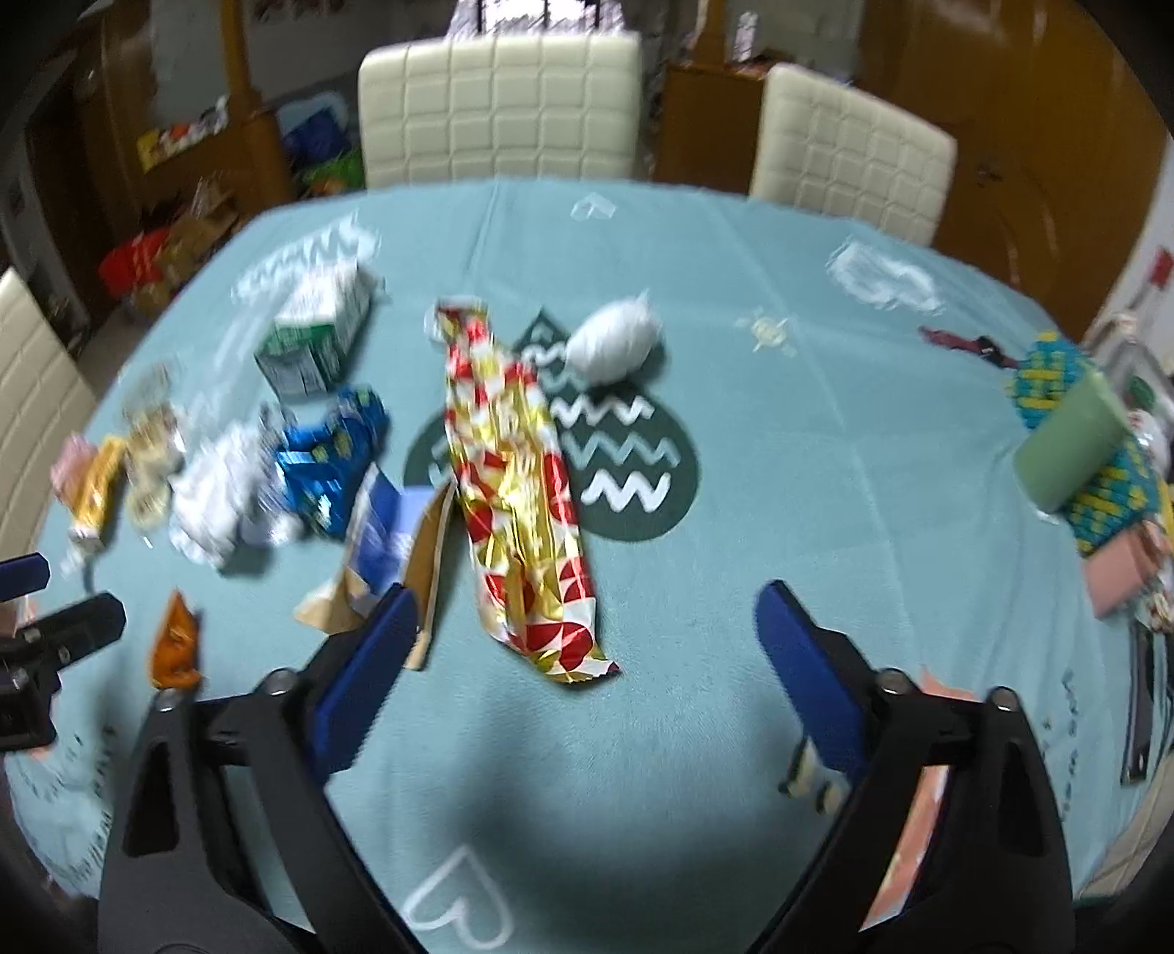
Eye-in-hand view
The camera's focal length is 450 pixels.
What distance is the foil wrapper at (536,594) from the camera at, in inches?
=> It's 7.0 in away.
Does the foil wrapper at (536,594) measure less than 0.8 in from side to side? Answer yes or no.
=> no
